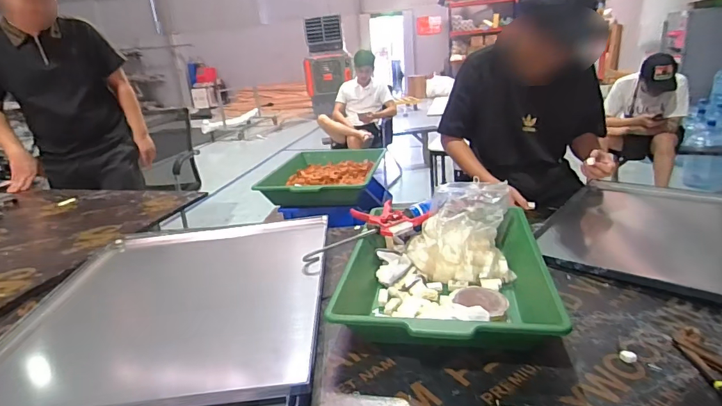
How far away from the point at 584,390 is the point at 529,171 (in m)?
0.917

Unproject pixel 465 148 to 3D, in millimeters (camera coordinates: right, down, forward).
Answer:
(336, -175, 1387)

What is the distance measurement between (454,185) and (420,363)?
476mm

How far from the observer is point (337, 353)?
72.8 centimetres

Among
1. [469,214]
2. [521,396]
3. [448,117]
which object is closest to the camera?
[521,396]

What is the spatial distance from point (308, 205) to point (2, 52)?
149.1 centimetres

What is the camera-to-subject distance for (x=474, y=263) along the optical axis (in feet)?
2.885

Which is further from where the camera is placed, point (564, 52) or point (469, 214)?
point (564, 52)

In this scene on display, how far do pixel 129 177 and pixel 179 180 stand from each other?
545 mm

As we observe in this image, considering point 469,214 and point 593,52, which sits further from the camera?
point 593,52

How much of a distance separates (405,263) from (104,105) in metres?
1.779

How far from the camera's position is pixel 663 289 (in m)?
0.849

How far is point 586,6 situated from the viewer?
1112 millimetres

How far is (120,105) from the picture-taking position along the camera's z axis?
2046mm

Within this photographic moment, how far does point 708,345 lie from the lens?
677 mm

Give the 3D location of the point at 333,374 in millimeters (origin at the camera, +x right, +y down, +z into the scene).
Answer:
(-43, 271, 681)

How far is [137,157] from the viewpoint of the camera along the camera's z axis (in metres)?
2.105

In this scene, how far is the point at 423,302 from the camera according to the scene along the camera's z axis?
81.8 centimetres

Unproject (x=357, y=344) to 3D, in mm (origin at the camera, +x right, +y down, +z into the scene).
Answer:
(-6, 246, 748)

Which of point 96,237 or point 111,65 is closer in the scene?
point 96,237

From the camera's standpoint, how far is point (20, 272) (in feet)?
3.472

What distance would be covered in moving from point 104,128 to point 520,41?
72.67 inches

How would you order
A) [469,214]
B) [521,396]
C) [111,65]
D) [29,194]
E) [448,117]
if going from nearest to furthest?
[521,396]
[469,214]
[448,117]
[29,194]
[111,65]
